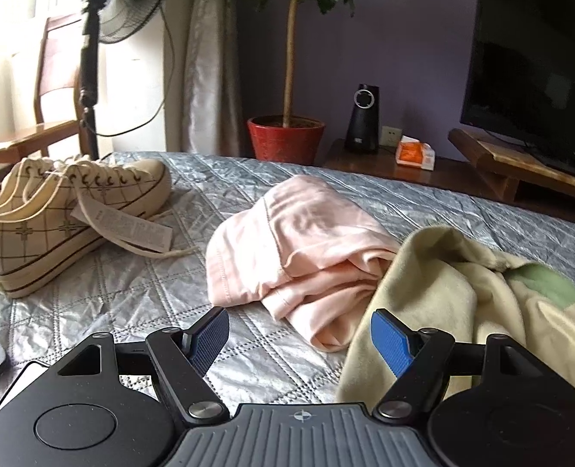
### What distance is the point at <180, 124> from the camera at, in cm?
The estimated depth of the point at <180, 124> from the camera is 100.8 cm.

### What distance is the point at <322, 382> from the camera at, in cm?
The estimated depth of the point at <322, 382> from the camera is 17.6 cm.

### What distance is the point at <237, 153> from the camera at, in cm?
The estimated depth of the point at <237, 153> from the camera is 105.6 cm.

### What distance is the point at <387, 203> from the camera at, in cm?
The estimated depth of the point at <387, 203> from the camera is 39.4 cm.

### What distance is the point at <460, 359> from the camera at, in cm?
The estimated depth of the point at <460, 359> from the camera is 8.2 cm.

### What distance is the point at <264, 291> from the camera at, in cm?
The estimated depth of the point at <264, 291> from the camera is 22.6 cm.

